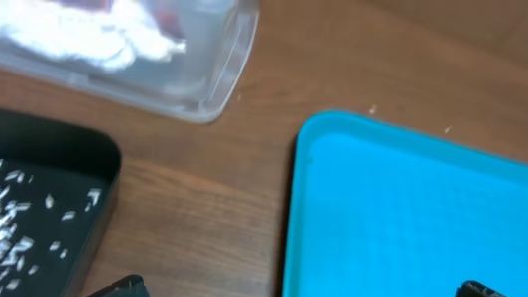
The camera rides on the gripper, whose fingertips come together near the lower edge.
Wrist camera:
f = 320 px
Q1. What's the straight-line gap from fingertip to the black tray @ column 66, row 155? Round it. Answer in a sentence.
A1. The gap from the gripper tips to the black tray is around 19 cm.

